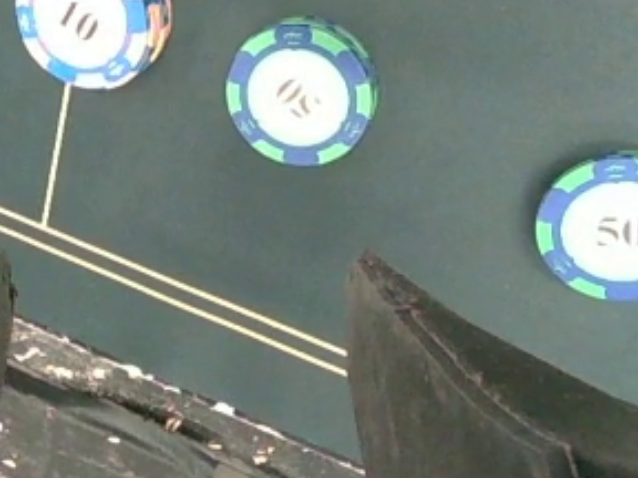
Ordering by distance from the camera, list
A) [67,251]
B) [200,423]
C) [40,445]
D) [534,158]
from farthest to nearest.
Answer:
1. [40,445]
2. [200,423]
3. [67,251]
4. [534,158]

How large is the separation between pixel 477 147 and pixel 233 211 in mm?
75

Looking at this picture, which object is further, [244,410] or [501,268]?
[244,410]

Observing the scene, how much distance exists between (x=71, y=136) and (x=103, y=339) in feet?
0.257

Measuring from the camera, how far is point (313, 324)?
0.923ft

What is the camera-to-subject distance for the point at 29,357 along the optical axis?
12.95 inches

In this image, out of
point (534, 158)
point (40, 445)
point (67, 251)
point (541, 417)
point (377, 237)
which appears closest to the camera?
point (541, 417)

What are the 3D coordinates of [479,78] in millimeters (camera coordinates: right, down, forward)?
(41, -42, 232)

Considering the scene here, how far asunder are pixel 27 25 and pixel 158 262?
3.51 inches

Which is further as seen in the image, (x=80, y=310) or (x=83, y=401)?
(x=83, y=401)

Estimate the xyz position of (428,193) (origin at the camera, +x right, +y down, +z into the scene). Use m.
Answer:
(0.030, -0.013, 0.251)

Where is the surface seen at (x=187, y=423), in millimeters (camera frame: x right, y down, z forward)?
(-49, 68, 326)

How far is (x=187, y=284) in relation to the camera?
0.285 meters

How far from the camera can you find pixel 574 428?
8.2 centimetres

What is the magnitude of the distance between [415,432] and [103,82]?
0.160 m

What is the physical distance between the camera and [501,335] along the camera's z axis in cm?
26.8

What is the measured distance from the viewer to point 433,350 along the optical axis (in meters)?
0.104

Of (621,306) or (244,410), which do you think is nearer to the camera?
(621,306)

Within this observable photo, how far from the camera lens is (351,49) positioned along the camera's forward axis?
22.5 cm

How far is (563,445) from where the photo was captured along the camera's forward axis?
7.4 centimetres

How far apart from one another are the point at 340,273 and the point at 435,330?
0.523 feet

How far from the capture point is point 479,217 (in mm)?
251
